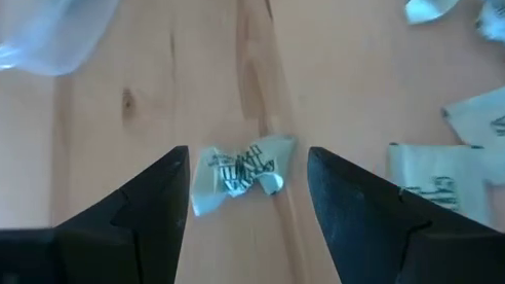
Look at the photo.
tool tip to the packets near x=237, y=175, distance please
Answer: About 1.4 inches.
